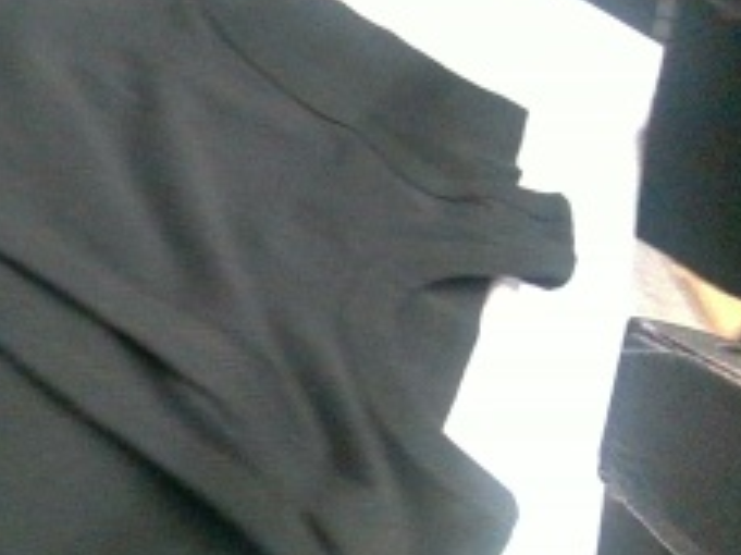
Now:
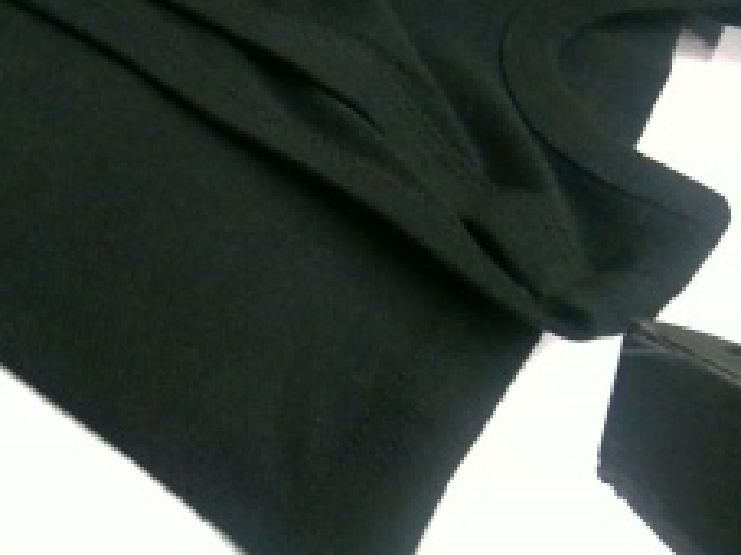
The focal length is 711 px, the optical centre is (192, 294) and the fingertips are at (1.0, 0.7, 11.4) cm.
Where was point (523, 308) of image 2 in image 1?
out of view
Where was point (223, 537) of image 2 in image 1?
out of view
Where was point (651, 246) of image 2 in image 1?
[458, 550]
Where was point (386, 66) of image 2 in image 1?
[242, 355]
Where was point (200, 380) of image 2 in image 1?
out of view
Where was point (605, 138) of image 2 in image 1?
[426, 422]
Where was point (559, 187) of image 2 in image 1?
[388, 475]
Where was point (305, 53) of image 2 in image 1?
[170, 343]
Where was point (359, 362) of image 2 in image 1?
out of view
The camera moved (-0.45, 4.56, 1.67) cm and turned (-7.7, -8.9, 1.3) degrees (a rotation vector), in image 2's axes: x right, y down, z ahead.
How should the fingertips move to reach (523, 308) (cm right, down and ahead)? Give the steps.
In image 1: out of view, so can't triangulate
Depth by eye ≈ 13.7 cm
Right of the camera = (x − centre x) × depth ÷ focal length = (523 − 192) × 13.7 ÷ 711 = 6.4 cm
Down from the camera = (y − centre y) × depth ÷ focal length = (308 − 294) × 13.7 ÷ 711 = 0.3 cm
From the fingertips = (right, down, depth) − fingertips = (6.4, 0.3, 13.7) − (1.0, 0.7, 11.4) = (5.4, -0.4, 2.3) cm
Between the fingers? no
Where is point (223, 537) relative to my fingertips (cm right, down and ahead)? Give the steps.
In image 1: out of view, so can't triangulate
Depth by eye ≈ 12.0 cm
Right of the camera = (x − centre x) × depth ÷ focal length = (223 − 192) × 12.0 ÷ 711 = 0.5 cm
Down from the camera = (y − centre y) × depth ÷ focal length = (537 − 294) × 12.0 ÷ 711 = 4.1 cm
From the fingertips = (right, down, depth) − fingertips = (0.5, 4.1, 12.0) − (1.0, 0.7, 11.4) = (-0.5, 3.4, 0.6) cm
Between the fingers? no
